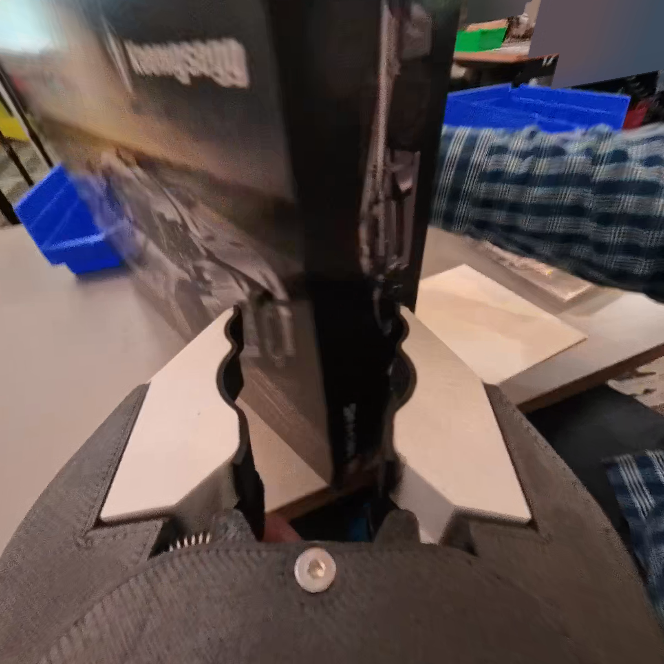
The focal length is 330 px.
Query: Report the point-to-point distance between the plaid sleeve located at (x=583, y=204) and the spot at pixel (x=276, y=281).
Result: 9.2 inches
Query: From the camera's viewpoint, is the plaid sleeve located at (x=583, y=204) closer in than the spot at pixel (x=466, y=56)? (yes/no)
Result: Yes
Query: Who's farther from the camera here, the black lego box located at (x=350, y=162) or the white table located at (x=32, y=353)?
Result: The white table
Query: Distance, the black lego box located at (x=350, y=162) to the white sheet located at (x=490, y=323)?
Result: 12.1 inches
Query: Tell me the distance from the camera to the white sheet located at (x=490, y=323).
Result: 13.8 inches
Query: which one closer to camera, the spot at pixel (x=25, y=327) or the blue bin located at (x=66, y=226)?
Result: The spot at pixel (x=25, y=327)
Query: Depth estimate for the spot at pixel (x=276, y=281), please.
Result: 4.5 inches
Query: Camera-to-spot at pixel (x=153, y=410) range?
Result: 3.1 inches
